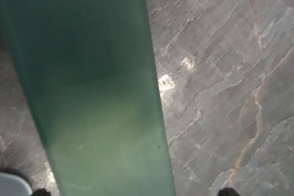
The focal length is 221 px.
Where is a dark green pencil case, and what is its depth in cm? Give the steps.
Location: (85, 86)
Opposite edges: (38, 134), (162, 111)
Apparent size = √((162 - 38)² + (134 - 111)²) = 126 px
Real size ≈ 6.7 cm
Depth = focal length × real size / apparent size = 221 × 6.7 / 126 = 11.8 cm
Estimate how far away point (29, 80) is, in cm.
10.6
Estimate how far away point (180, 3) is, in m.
0.142
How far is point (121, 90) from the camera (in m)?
0.118
